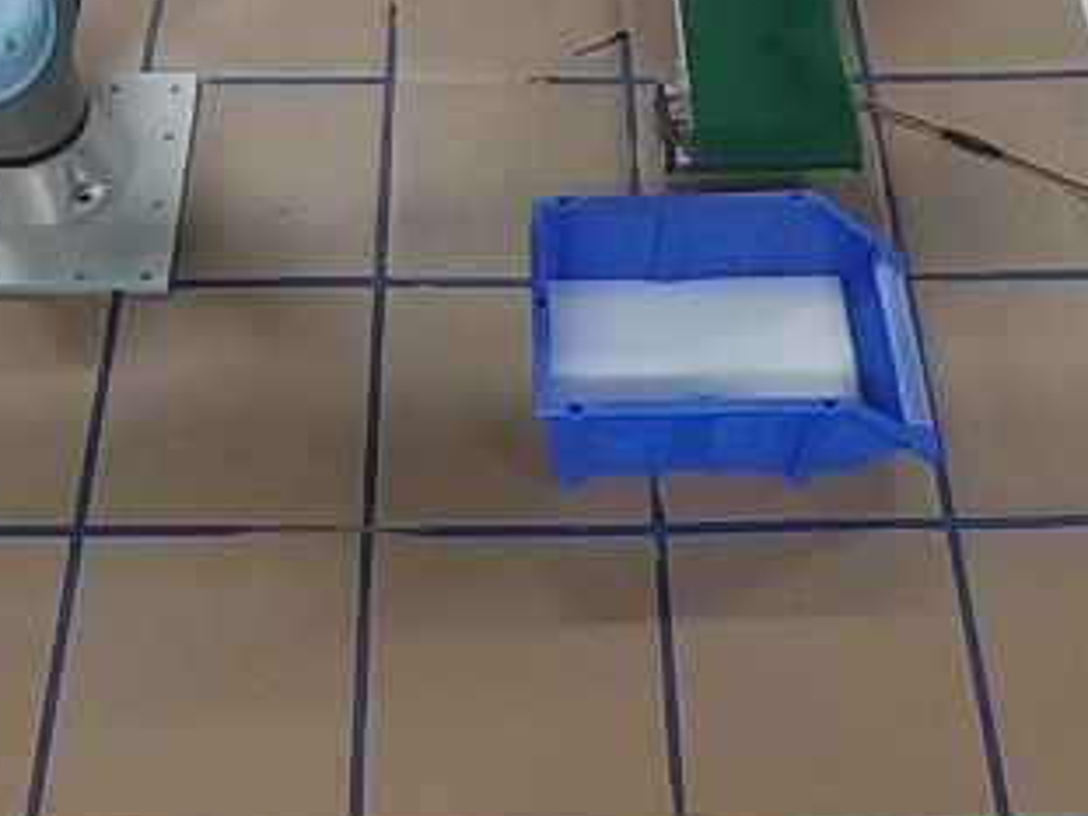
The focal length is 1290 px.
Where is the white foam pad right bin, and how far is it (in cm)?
(634, 337), 111.6 cm
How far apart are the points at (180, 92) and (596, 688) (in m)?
0.705
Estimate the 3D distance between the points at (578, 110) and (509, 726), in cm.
60.2
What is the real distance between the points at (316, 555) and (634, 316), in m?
0.338
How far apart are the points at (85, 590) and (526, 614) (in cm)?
35.4
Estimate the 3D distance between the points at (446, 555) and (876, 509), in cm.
35.6
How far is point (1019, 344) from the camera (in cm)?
114.2
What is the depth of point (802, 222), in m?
1.087
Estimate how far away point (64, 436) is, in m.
1.107
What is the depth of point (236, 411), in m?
1.117
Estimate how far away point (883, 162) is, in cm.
124.0
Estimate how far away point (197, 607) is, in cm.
103.2
